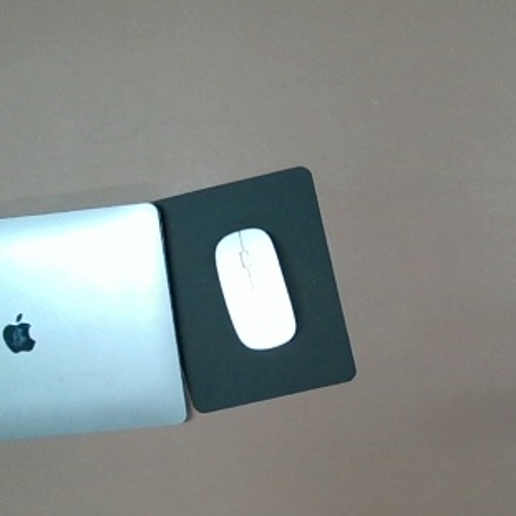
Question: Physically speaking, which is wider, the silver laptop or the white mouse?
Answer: the silver laptop

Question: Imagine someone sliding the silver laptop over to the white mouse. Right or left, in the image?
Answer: right

